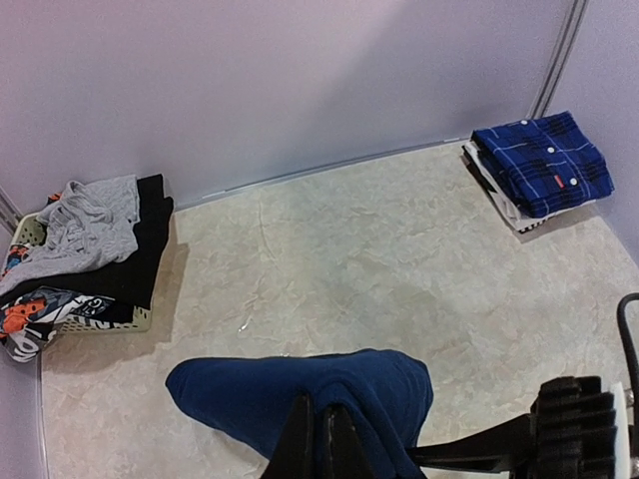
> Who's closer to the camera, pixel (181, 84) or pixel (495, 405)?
pixel (495, 405)
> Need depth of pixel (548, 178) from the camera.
49.1cm
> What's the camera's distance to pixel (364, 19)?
43.9cm
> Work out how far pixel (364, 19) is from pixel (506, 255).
44.2cm
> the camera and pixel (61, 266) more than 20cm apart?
yes
